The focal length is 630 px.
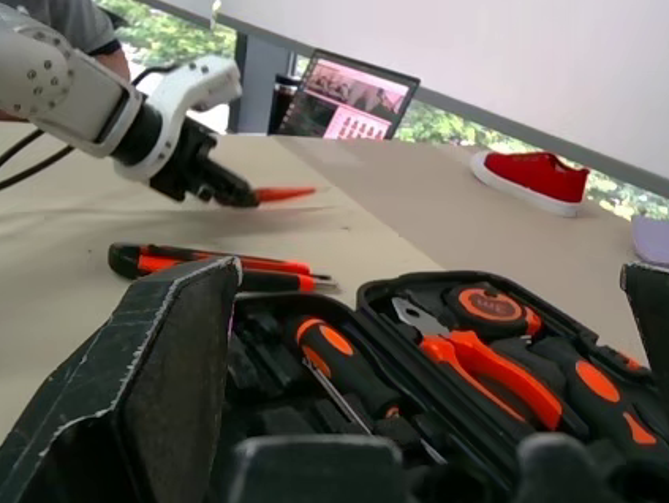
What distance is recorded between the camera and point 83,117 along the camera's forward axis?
40.6cm

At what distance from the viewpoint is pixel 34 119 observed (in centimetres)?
39.2

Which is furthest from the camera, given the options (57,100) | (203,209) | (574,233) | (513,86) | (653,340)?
(513,86)

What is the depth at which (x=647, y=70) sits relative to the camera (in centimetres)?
82.4

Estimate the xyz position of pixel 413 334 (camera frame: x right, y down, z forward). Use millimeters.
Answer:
(48, 50, 377)

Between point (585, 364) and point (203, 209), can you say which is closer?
point (585, 364)

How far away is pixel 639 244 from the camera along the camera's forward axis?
26.98 inches

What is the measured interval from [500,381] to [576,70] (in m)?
0.70

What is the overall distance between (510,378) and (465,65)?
806 mm

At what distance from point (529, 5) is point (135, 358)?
3.337ft

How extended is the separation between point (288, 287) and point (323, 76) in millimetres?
820

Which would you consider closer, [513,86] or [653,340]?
[653,340]

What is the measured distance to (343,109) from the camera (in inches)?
44.07

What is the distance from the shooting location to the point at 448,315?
413mm

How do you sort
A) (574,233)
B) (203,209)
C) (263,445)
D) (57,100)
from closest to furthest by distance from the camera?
(263,445) → (57,100) → (203,209) → (574,233)

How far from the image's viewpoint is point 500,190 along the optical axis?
32.58 inches

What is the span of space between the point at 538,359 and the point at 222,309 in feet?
1.04

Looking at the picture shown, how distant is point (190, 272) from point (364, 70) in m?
1.08

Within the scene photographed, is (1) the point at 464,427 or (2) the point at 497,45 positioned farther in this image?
(2) the point at 497,45

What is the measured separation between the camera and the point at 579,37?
889 millimetres

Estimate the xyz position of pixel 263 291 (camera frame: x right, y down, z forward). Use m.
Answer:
(-0.046, 0.027, 0.420)

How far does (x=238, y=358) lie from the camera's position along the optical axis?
33.9cm

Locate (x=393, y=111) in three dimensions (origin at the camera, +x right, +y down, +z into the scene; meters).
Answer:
(0.100, -0.236, 1.055)
